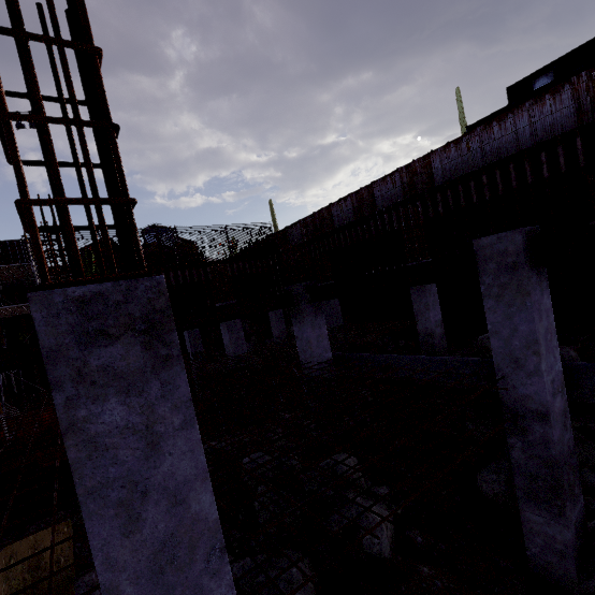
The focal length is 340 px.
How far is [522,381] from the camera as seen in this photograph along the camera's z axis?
182 inches

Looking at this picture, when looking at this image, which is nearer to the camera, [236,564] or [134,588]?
[134,588]

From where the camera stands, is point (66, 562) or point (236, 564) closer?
point (236, 564)

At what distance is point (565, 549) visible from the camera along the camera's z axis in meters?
4.49

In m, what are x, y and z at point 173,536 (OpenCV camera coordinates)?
(-0.66, 1.28, 1.76)

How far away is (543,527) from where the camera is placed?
4.67 m

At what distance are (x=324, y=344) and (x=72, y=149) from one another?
7240 mm

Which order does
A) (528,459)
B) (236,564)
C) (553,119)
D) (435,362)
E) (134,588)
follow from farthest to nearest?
(553,119), (435,362), (236,564), (528,459), (134,588)

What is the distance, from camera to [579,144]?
37.2 feet

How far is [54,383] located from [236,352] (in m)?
11.4

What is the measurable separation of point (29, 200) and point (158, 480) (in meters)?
1.51

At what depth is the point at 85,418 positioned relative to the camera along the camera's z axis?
1610mm

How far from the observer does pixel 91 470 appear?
160cm

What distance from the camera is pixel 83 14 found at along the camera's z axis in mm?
1893

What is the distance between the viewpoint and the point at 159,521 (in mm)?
1729

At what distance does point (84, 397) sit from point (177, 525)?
0.85 metres

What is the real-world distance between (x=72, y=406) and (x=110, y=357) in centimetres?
27

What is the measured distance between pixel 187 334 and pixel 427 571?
1396cm

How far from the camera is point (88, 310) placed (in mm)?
1675

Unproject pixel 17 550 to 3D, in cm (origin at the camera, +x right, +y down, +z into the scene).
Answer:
(-564, 512, 665)

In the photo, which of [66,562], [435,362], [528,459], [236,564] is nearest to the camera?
[528,459]

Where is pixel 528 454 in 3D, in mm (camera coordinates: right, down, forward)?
(3237, 2223, 4694)

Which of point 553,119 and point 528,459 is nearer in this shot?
point 528,459
